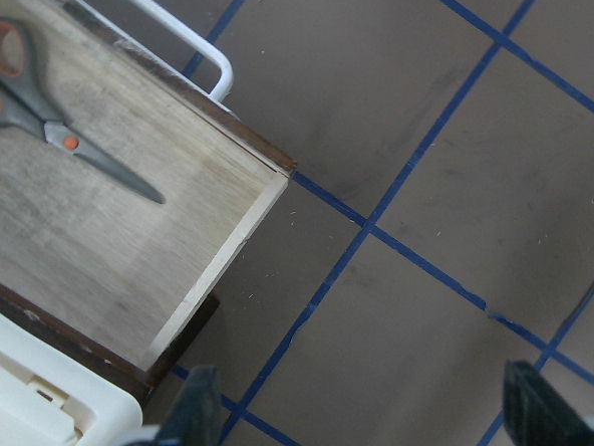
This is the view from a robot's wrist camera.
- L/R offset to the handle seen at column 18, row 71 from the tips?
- 24.5 centimetres left.
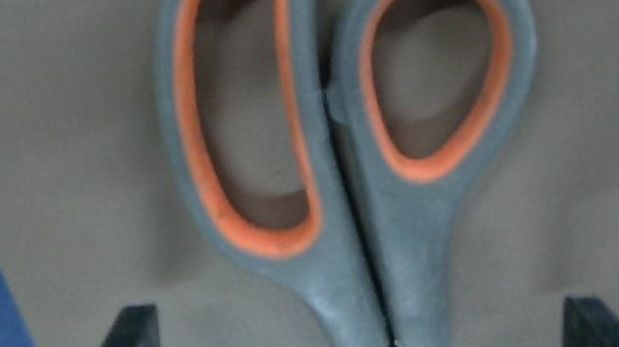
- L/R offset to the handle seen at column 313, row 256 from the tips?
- 1.0 centimetres left.
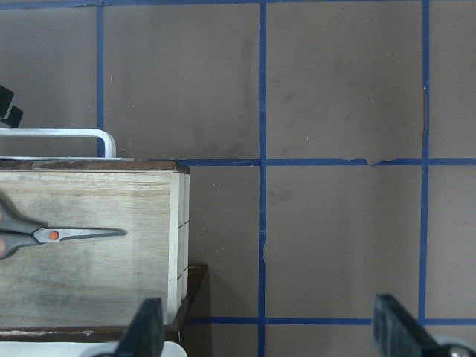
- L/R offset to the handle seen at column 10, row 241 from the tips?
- 27.2 centimetres left.
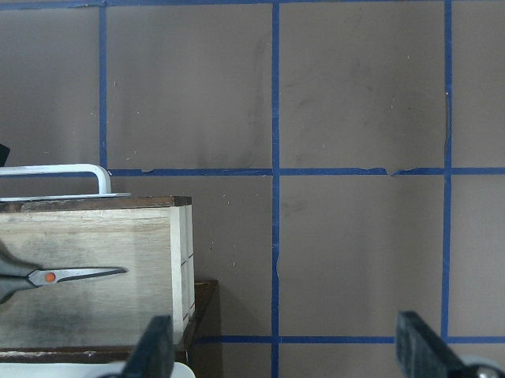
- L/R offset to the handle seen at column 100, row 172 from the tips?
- 18.7 centimetres left.
